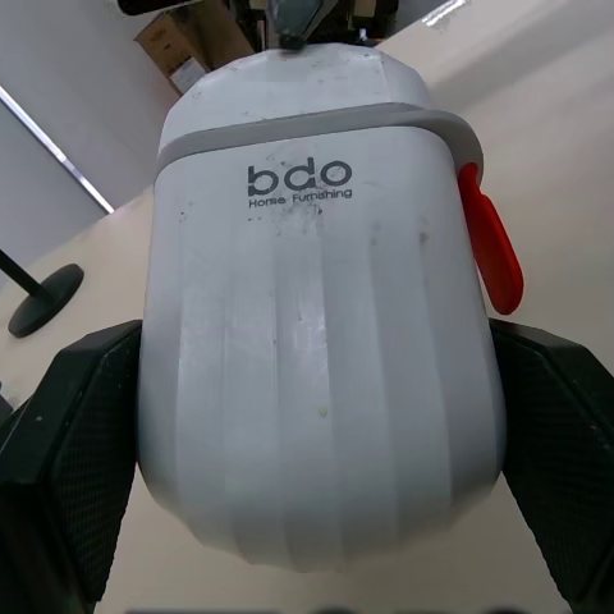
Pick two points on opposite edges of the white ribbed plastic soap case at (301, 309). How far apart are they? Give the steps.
True span ≈ 5.7 cm
Edge pixels: (144, 322), (482, 295)
Span in pixels = √((482 - 144)² + (322 - 295)²) = 339 px
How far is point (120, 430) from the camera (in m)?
0.081
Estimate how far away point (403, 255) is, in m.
0.080
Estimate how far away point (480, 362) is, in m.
0.075
